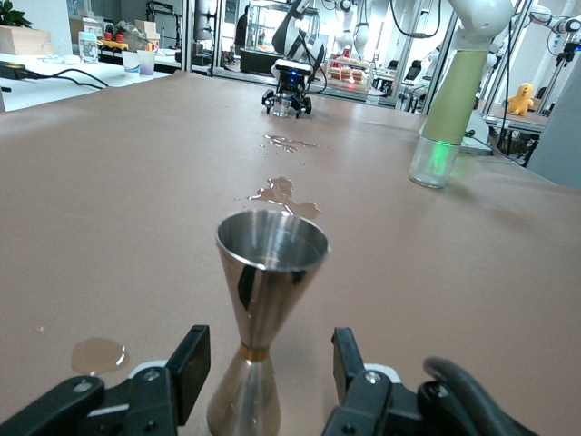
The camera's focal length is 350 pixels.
The estimated depth of the small round droplet at pixel (99,353) from the camera is 21.7 centimetres.
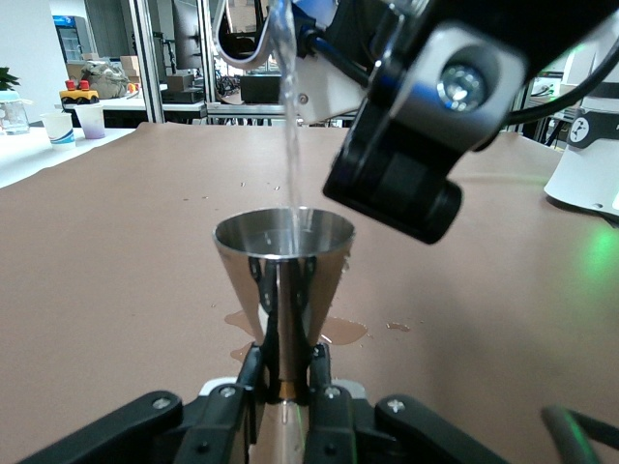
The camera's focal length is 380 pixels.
The estimated depth of pixel (428,150) from the camera is 12.3 centimetres.
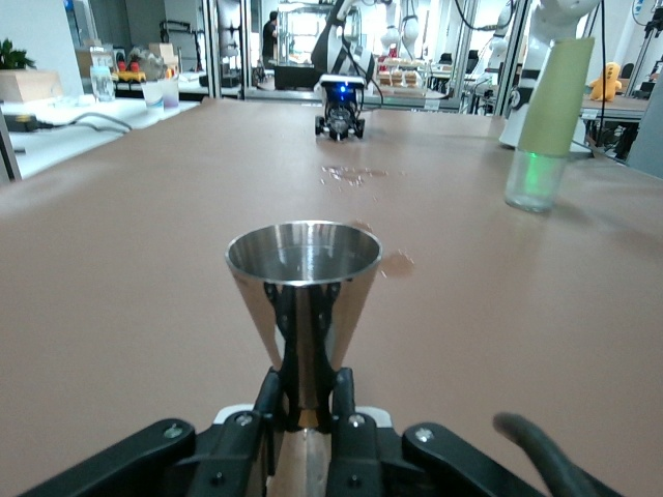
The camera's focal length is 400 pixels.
The estimated depth of the steel jigger at pixel (303,300) from the camera is 10.9 centimetres.
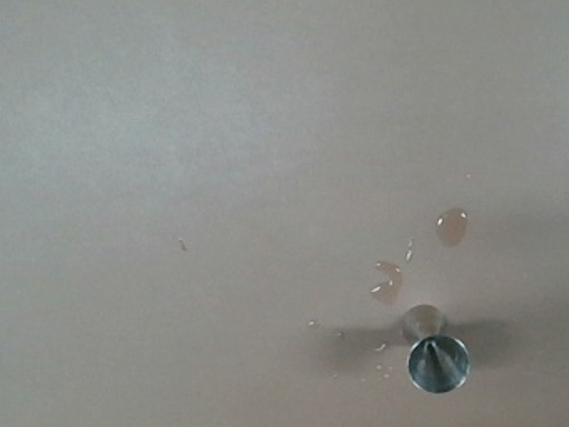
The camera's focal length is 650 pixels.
The estimated depth of the jigger at pixel (438,364) from the camera is 48.7 centimetres.
